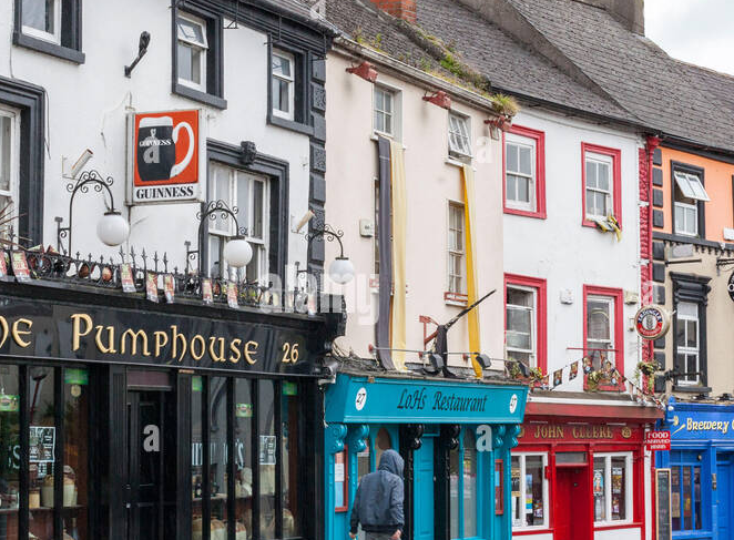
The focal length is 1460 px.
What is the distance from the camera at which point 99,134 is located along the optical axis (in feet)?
55.4

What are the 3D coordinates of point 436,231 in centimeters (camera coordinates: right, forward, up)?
(113, 2398, 63)

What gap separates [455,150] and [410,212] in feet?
6.27

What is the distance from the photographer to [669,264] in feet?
99.9

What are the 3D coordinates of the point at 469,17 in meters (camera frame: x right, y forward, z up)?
(2.14, 31.14, 5.29)

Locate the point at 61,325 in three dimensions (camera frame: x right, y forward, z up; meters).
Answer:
(-3.32, 15.83, -0.60)

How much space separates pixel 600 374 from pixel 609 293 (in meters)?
1.91

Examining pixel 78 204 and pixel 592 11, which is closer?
pixel 78 204

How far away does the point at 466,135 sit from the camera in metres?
25.2

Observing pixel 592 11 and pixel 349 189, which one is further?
pixel 592 11

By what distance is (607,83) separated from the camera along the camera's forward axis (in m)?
31.0

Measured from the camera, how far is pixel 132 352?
1696cm

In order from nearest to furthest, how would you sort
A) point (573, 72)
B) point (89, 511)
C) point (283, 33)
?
1. point (89, 511)
2. point (283, 33)
3. point (573, 72)

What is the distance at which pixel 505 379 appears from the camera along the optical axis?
2476 centimetres

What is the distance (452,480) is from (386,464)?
18.3 ft

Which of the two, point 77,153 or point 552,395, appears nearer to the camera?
point 77,153

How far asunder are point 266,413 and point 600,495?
34.1 feet

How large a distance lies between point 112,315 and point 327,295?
4.53 m

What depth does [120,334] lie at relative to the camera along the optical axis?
16745mm

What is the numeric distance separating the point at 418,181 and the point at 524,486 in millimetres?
6405

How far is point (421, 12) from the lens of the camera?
28.7 metres

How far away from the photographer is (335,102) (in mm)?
21781

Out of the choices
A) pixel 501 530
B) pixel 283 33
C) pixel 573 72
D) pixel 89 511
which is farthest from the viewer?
pixel 573 72
